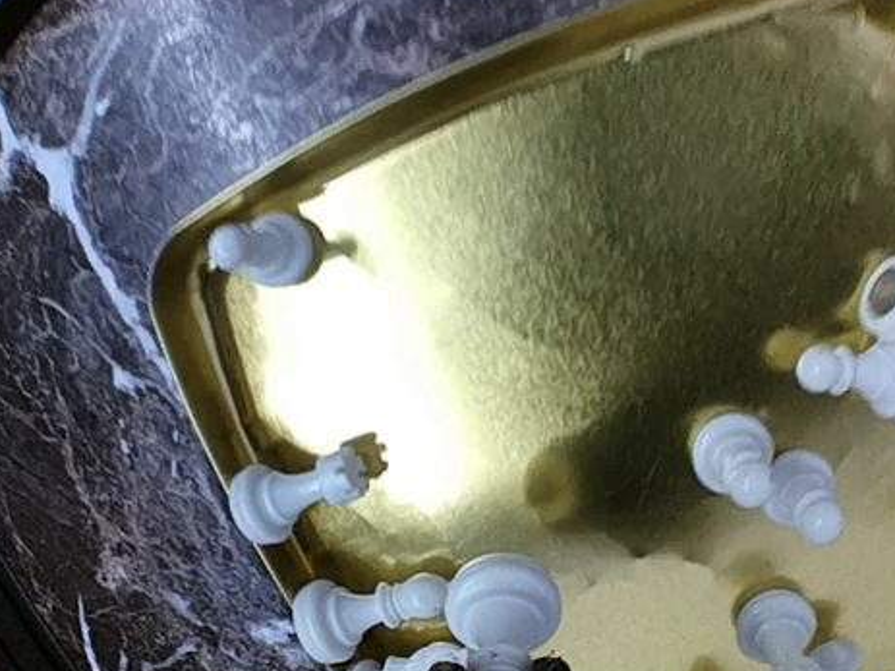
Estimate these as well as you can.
What's the white pawn located at <269, 250>'s width, in inches? Number only. Answer: 0.5
How far is the white pawn located at <269, 250> from the gold tray located at <596, 234>, in inches? Number only. Answer: 2.5
